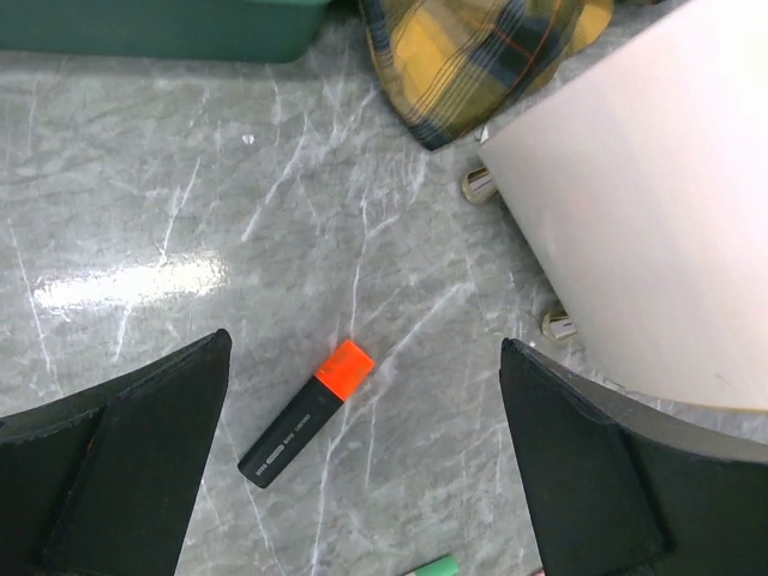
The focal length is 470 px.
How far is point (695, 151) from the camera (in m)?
0.187
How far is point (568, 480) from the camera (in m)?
0.095
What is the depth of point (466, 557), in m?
0.344
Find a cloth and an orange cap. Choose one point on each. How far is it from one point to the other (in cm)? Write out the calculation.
Cloth: pixel (451, 59), depth ≈ 31.6 cm
Orange cap: pixel (348, 366), depth ≈ 30.6 cm
Offset in the image plane ≈ 21.7 cm
Depth offset = 31.6 - 30.6 = 1.0 cm
Straight-line distance = √(offset in the image plane² + depth offset²) = √(21.7² + 1.0²) = 21.7 cm
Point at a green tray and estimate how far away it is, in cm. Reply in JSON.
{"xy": [257, 30], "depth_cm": 26.1}
